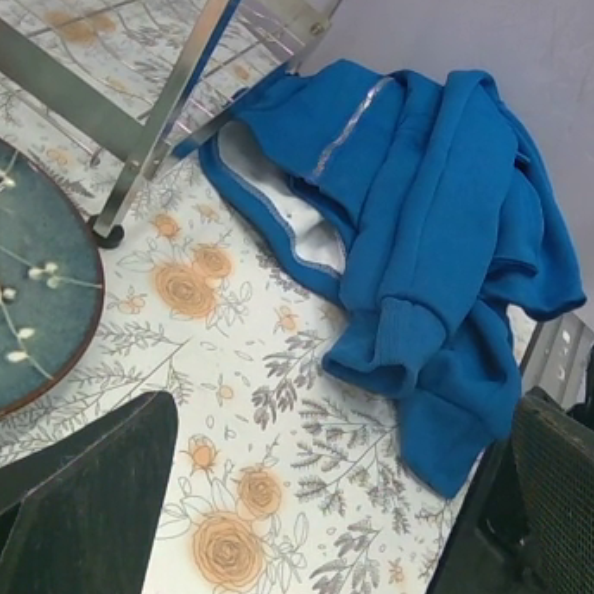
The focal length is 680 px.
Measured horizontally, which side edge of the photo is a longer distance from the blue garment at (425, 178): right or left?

left

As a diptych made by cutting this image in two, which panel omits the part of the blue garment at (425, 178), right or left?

left

